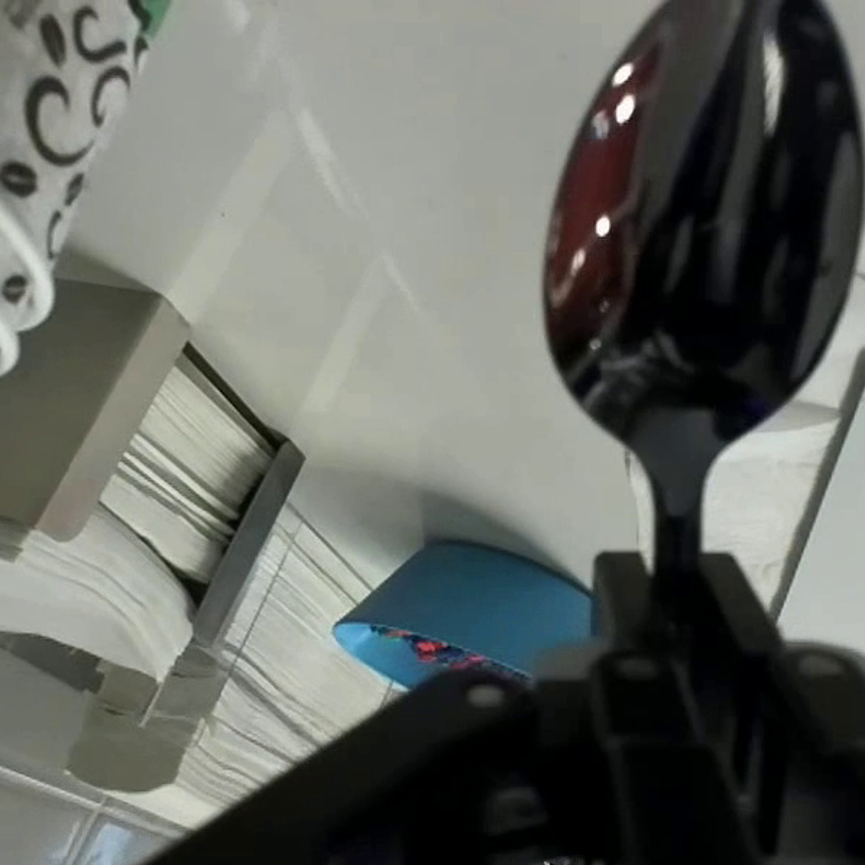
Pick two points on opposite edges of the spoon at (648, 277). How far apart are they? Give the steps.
Actual size ≈ 4.3 cm
Edge pixels: (546, 247), (830, 332)
Size in pixels = √((830 − 546)² + (332 − 247)²) = 296 px
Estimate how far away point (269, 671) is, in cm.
68.9
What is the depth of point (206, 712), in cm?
61.3
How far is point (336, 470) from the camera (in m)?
0.554
